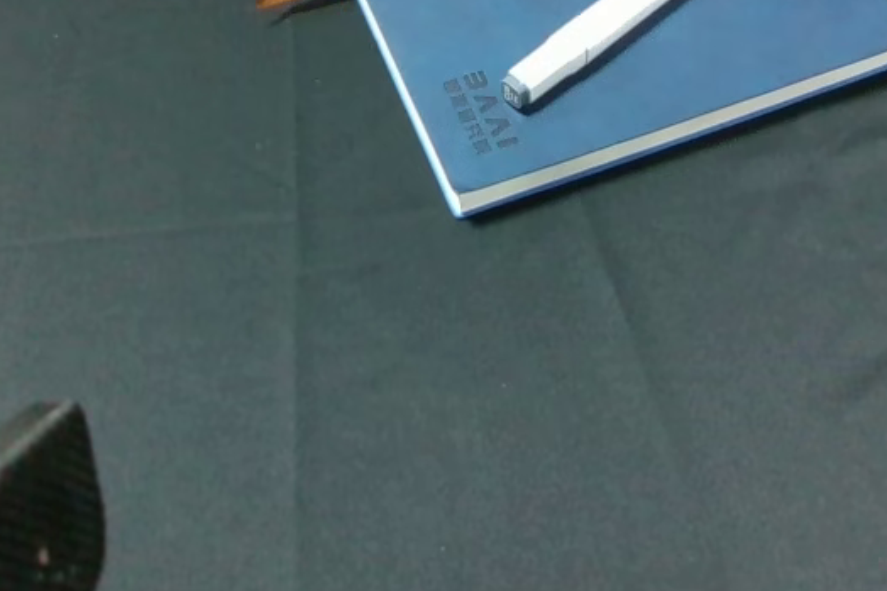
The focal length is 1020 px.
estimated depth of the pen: 42.3 centimetres.
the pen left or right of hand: Right.
